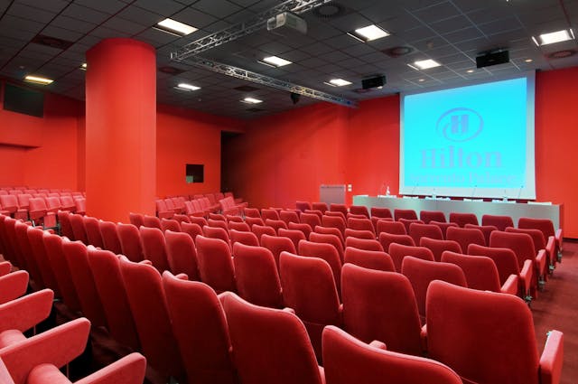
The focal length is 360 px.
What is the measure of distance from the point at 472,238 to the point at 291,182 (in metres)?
10.4

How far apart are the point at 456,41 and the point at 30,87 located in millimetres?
13732

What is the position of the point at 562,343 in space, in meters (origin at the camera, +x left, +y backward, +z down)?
(-1.42, -1.88, 0.79)

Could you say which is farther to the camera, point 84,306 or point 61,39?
point 61,39

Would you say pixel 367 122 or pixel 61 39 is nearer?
pixel 61 39

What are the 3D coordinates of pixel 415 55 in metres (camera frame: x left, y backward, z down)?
(-2.90, -8.23, -3.11)

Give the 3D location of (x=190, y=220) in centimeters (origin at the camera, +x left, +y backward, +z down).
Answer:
(168, -612, 48)

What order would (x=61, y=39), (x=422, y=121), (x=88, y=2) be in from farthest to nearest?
(x=422, y=121) → (x=61, y=39) → (x=88, y=2)

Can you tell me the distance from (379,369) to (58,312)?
11.9 feet

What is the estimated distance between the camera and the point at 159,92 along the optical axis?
11836 millimetres

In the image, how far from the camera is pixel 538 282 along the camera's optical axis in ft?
15.6

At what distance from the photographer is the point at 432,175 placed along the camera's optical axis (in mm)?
11023

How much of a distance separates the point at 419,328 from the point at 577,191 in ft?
30.9

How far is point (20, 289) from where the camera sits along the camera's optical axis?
97.9 inches

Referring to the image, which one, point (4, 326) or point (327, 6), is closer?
point (4, 326)

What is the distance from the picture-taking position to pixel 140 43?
7410mm

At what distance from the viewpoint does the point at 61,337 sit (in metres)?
1.62

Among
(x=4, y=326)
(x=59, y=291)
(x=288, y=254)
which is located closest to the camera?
(x=4, y=326)

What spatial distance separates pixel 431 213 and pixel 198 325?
5.81 m

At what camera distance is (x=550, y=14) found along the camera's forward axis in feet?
19.9

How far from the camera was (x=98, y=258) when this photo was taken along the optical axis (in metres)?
2.52

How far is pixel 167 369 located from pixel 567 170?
10.5 m

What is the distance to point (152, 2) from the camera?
5.79m
